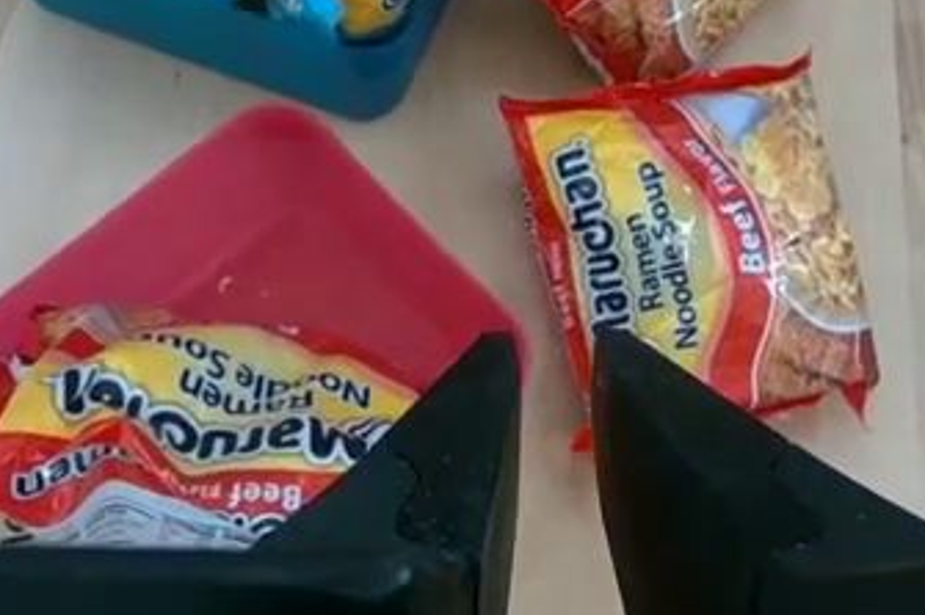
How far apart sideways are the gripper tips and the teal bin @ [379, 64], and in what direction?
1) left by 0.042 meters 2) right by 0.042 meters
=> 1
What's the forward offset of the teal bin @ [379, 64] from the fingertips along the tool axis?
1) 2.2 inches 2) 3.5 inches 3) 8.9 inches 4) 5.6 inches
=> 3
